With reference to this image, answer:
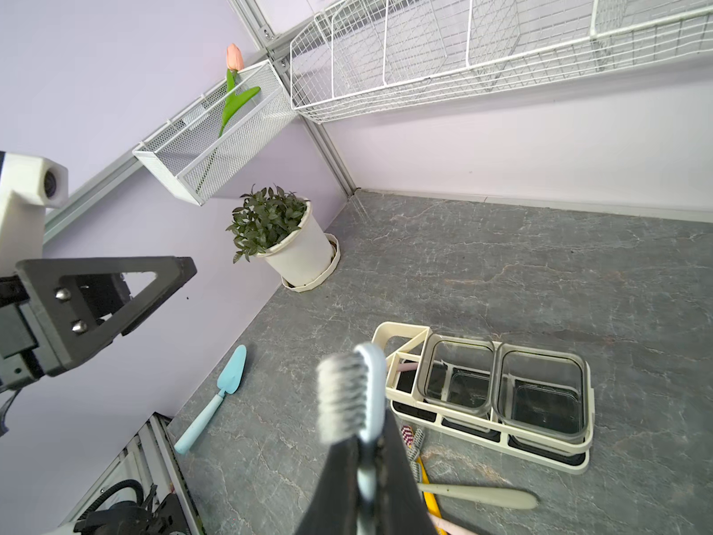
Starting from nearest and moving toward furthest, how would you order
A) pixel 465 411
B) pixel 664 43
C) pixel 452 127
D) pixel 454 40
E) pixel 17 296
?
pixel 17 296
pixel 664 43
pixel 465 411
pixel 454 40
pixel 452 127

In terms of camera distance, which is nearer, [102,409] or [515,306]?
[515,306]

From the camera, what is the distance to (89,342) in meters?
0.182

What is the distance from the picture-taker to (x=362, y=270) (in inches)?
25.82

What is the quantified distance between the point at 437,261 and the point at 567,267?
8.12 inches

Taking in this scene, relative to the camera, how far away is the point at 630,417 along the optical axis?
31.8 centimetres

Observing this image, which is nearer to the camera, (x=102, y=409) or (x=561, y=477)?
(x=561, y=477)

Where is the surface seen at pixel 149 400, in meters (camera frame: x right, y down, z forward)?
(-0.446, 0.266, 0.661)

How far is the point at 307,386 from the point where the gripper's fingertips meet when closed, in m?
0.473

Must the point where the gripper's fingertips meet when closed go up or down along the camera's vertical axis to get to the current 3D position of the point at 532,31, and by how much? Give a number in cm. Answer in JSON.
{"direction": "up", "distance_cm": 33.3}

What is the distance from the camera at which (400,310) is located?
1.780 feet

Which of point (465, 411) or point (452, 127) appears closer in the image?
point (465, 411)

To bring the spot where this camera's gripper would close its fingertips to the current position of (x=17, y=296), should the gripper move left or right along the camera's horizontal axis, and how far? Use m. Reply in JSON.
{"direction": "left", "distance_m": 0.193}

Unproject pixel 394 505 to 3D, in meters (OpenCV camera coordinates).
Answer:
(0.008, 0.047, 0.064)

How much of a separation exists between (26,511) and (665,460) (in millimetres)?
970

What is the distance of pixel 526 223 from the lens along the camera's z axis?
53.0 cm

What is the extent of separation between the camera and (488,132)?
0.518 metres

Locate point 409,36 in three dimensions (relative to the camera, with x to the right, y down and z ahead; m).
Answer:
(0.087, -0.353, 0.482)

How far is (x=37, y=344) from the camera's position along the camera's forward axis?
0.556 feet

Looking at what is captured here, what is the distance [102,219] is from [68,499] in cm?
51.3

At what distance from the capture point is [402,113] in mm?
604

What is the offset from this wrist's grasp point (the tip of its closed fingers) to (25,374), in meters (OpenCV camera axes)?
(-0.178, 0.005, 0.067)

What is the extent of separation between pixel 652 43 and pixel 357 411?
1.034 ft

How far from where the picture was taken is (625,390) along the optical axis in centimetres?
33.3

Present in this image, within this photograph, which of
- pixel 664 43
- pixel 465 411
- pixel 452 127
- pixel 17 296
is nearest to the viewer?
pixel 17 296

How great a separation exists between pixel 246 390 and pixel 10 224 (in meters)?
0.479

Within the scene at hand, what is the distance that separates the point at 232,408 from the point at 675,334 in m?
0.680
